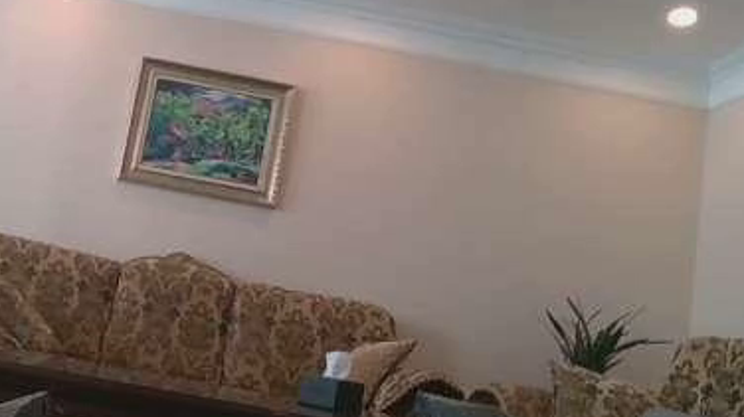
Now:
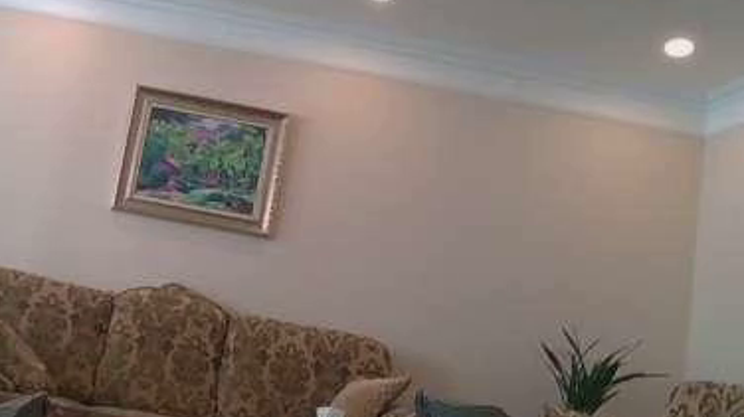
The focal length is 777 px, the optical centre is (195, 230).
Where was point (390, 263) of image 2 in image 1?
[395, 233]
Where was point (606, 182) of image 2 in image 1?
[609, 154]
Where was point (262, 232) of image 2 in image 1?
[267, 202]
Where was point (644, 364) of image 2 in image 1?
[646, 331]
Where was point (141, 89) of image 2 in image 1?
[147, 61]
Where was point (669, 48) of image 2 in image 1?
[673, 18]
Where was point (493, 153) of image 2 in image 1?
[497, 124]
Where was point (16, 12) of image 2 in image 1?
out of view
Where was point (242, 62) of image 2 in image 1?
[247, 34]
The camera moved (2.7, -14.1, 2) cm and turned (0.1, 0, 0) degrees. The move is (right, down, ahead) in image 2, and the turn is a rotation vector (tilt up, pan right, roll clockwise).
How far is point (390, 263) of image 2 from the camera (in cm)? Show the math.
In image 1: (395, 233)
Lens distortion: small
Without the rotation = (395, 233) rotated by (-0.1, 0, 0) degrees = (395, 234)
Parallax in y = 234 - 263 = -29 px
Pixels from centre = 234 - 230 = 4 px
Depth = (focal length * move down - pixels from centre * move ahead) / parallax = (777 * (-14.1) - 4 * 2) / (-29) = (-10955.7 - 8) / (-29) = -10963.7 / (-29) = 378.1 cm
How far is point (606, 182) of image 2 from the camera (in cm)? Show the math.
In image 1: (609, 154)
Lens distortion: small
Without the rotation = (609, 154) rotated by (-0.1, 0, 0) degrees = (609, 155)
Parallax in y = 155 - 182 = -27 px
Pixels from centre = 155 - 230 = -75 px
Depth = (focal length * move down - pixels from centre * move ahead) / parallax = (777 * (-14.1) - (-75) * 2) / (-27) = (-10955.7 - (-150)) / (-27) = -10805.7 / (-27) = 400.2 cm
